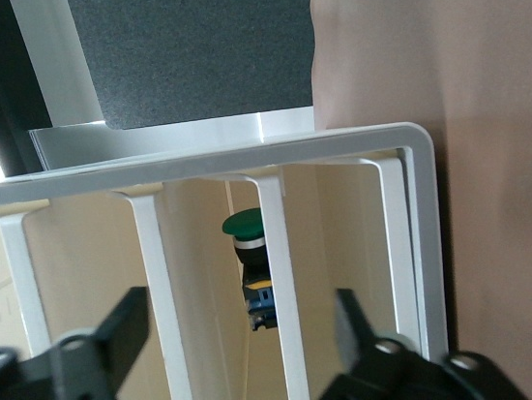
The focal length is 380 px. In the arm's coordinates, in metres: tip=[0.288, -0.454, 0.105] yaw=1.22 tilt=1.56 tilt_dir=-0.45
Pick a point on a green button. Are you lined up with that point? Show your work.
Green button: pixel (244, 227)
Spot straight below the gripper: (492, 280)
Offset right in the image: about -0.027 m
Offset up in the image: about -0.083 m (measured parallel to the ground, though from here the point appears above the landing spot)
Image right, in the arm's axes = (cos(yaw), sin(yaw)) = (cos(1.22), sin(1.22)) = (0.344, 0.939)
Image up, in the arm's axes = (-sin(yaw), cos(yaw)) = (-0.939, 0.344)
Move = offset right * image right + offset up * image up = -0.027 * (0.344, 0.939) + (-0.083) * (-0.939, 0.344) = (0.069, -0.054) m
Goal = tip + move = (0.288, -0.454) + (0.069, -0.054) = (0.357, -0.508) m
Length of the move = sqrt(0.069^2 + (-0.054)^2) = 0.088 m
Lined up (within 0.02 m)? 0.088 >= 0.02, so no
